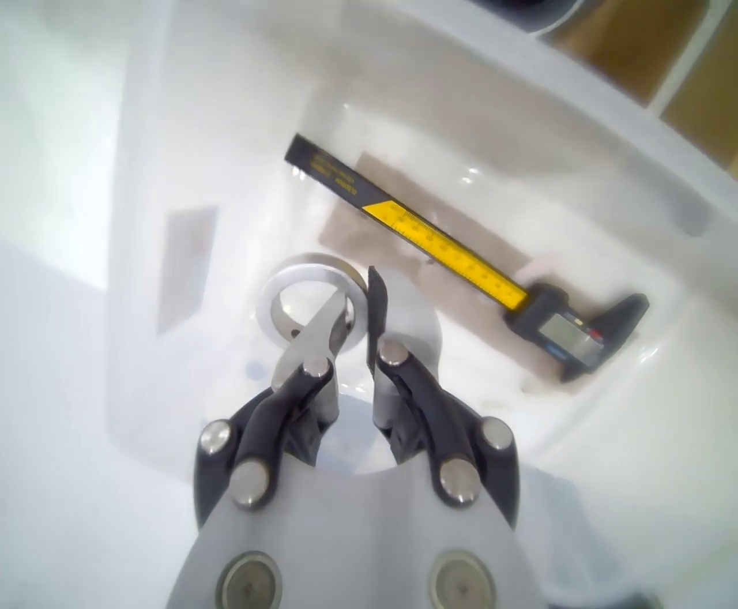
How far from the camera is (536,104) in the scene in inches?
5.43

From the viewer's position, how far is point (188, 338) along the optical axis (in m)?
0.215

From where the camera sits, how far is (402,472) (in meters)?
0.060

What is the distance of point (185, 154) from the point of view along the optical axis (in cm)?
16.6

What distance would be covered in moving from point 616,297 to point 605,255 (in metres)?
0.031

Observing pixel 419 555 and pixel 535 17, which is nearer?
pixel 419 555

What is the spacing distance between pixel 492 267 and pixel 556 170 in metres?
0.063

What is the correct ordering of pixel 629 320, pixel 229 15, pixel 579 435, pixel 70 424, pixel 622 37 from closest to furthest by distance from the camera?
pixel 622 37 → pixel 229 15 → pixel 629 320 → pixel 579 435 → pixel 70 424

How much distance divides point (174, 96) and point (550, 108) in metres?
0.209

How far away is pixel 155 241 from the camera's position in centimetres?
18.9

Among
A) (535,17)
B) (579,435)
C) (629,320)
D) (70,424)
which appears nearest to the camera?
(535,17)

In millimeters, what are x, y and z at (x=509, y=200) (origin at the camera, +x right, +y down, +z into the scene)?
(83, -53, 156)

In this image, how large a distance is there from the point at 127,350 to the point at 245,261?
0.148 m

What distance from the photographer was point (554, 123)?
5.52 inches

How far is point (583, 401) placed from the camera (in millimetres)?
201

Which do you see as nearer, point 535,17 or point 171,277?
point 535,17

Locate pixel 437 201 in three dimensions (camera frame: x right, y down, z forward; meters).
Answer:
(0.043, -0.053, 0.161)

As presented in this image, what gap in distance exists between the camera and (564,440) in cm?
21.5

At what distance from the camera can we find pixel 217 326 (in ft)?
0.682

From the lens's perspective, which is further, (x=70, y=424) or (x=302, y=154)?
(x=70, y=424)

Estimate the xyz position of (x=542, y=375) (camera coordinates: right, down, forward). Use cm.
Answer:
(12.8, 5.9, 19.5)

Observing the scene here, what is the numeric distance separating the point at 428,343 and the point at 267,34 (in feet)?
0.573

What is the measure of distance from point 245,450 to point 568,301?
0.590 ft
